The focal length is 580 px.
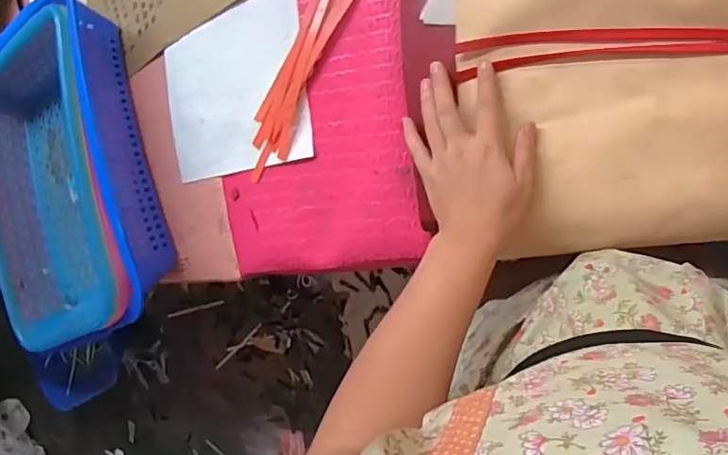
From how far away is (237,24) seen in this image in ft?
2.00

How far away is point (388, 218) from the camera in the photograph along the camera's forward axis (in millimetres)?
574

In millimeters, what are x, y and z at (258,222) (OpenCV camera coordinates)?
(-120, -4, 642)

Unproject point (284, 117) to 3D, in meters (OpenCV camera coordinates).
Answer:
(-0.087, -0.111, 0.600)

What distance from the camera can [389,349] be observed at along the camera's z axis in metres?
0.41

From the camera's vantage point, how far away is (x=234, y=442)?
1.83 meters

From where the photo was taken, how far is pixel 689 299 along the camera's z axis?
1.314 ft

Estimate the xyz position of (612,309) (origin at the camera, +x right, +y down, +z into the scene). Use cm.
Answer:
(18.5, 6.4, 40.7)

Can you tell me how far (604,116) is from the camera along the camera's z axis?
0.46 m

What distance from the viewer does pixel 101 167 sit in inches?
22.62

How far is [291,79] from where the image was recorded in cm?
59.2

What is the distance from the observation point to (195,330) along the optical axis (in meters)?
1.79
